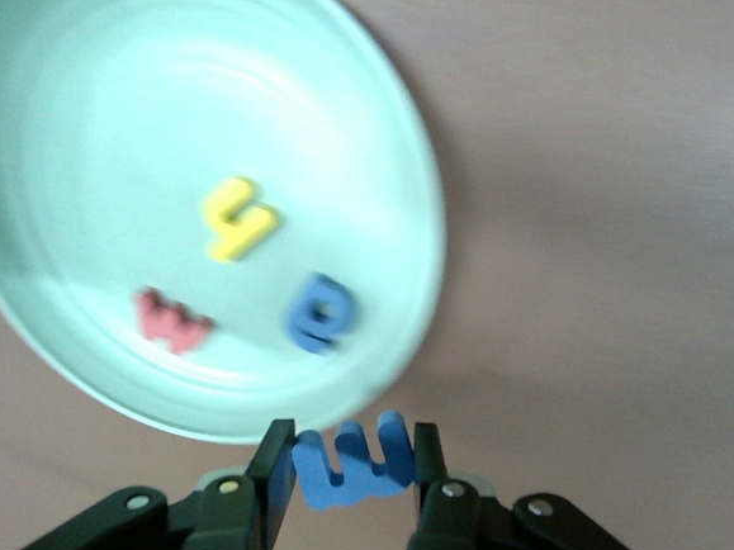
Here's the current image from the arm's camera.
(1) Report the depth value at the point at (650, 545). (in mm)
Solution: The point at (650, 545) sits about 231mm away.
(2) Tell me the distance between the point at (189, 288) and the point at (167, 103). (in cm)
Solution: My estimate is 7.9cm.
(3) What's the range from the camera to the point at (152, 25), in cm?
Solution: About 18.3cm.
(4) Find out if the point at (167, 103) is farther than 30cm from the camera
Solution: nope
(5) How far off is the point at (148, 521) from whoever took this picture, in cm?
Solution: It's roughly 10.5cm from the lens.
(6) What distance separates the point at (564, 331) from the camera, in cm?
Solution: Close to 19.9cm.
